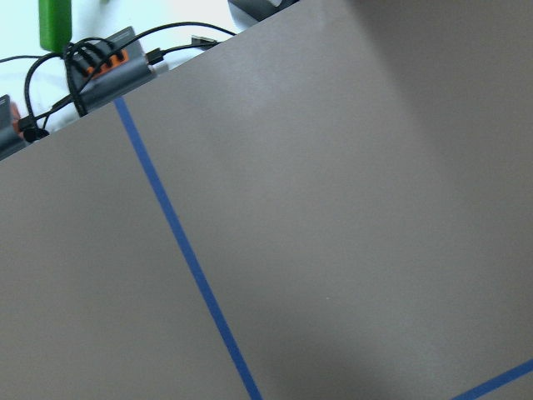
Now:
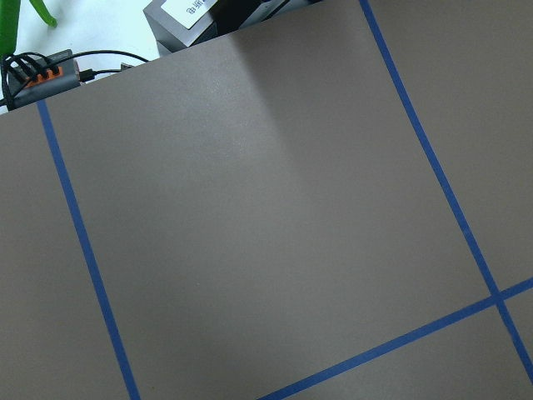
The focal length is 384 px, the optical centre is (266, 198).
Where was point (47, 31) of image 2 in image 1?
[99, 7]
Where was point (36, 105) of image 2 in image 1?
[114, 105]
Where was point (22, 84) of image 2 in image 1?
[86, 77]
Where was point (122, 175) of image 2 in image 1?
[226, 179]
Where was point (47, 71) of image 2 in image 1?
[111, 57]
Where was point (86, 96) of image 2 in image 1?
[169, 87]
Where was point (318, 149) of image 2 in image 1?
[465, 122]
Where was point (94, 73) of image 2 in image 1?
[163, 53]
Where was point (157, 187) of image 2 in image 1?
[269, 190]
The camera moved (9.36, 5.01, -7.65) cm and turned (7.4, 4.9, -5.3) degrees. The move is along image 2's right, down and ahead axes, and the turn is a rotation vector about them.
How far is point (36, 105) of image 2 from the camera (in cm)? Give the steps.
In image 1: (114, 105)
Lens distortion: small
With the camera's turn undone = (114, 105) rotated by (-7.4, -4.9, 5.3) degrees = (86, 138)
Disparity in x = 86 − 36 = 50 px
Pixels from centre = 86 − 266 = -180 px
Depth = (focal length × move right − pixels from centre × move ahead) ÷ disparity = (384 × 9.36 − (-180) × (-7.65)) ÷ 50 = (3594.24 − 1377) ÷ 50 = 2217.24 ÷ 50 = 44.3 cm
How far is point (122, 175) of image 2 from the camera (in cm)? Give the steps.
In image 1: (226, 179)
Lens distortion: small
With the camera's turn undone = (226, 179) rotated by (-7.4, -4.9, 5.3) degrees = (192, 223)
Disparity in x = 192 − 122 = 70 px
Pixels from centre = 192 − 266 = -74 px
Depth = (focal length × move right − pixels from centre × move ahead) ÷ disparity = (384 × 9.36 − (-74) × (-7.65)) ÷ 70 = (3594.24 − 566.1) ÷ 70 = 3028.14 ÷ 70 = 43.3 cm
